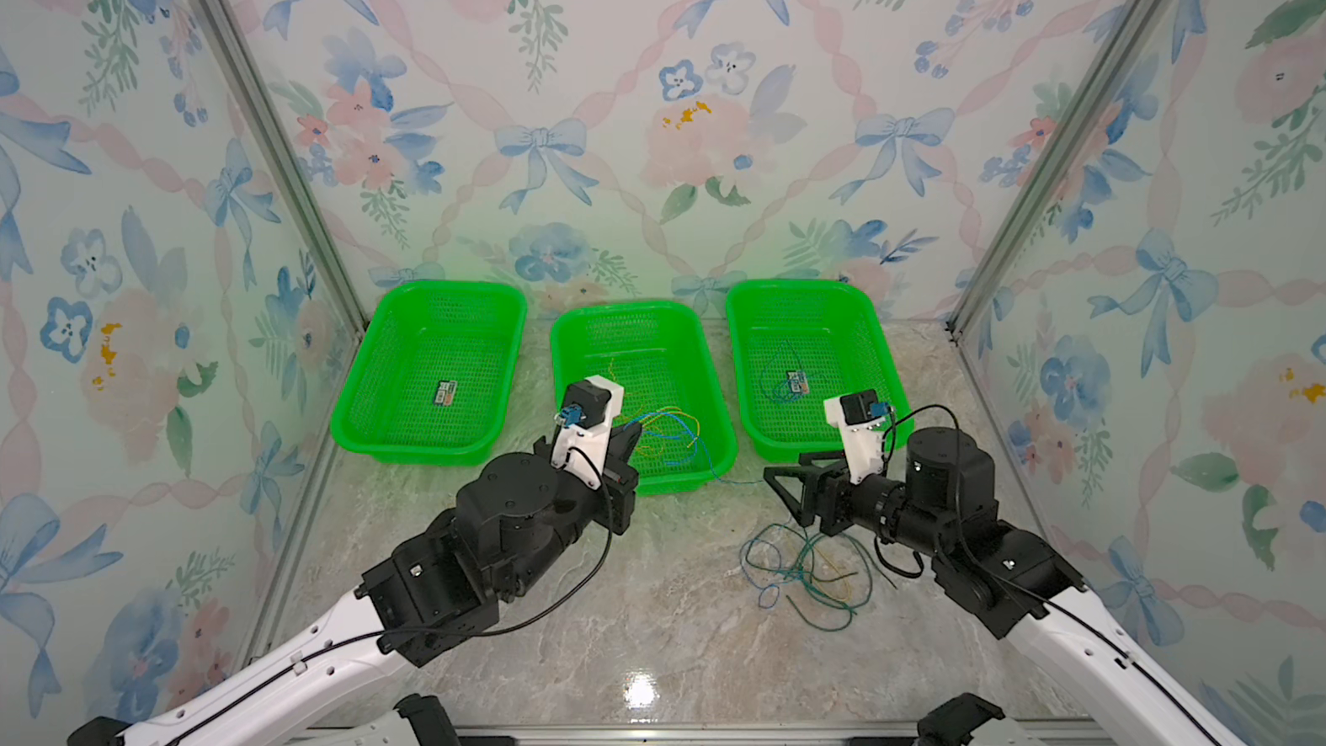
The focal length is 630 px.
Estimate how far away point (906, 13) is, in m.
0.837
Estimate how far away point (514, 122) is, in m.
0.960
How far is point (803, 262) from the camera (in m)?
1.155
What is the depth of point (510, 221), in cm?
109.1
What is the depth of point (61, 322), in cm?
59.0
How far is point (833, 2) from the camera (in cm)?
83.3
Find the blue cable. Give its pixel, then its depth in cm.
(774, 374), 115.5 cm
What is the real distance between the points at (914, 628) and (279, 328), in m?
1.056
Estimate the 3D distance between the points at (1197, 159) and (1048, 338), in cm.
31.2
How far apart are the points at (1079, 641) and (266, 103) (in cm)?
113.5
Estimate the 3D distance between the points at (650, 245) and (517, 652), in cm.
70.4
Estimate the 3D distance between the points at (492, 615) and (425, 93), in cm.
77.1
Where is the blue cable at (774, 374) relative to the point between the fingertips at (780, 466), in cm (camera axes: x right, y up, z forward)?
9.5, 11.8, 41.7
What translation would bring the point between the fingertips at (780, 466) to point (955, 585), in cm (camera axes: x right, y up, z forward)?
10.1, -7.7, -19.9
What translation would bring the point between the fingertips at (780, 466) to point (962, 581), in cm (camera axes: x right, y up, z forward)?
10.3, -7.1, -20.6
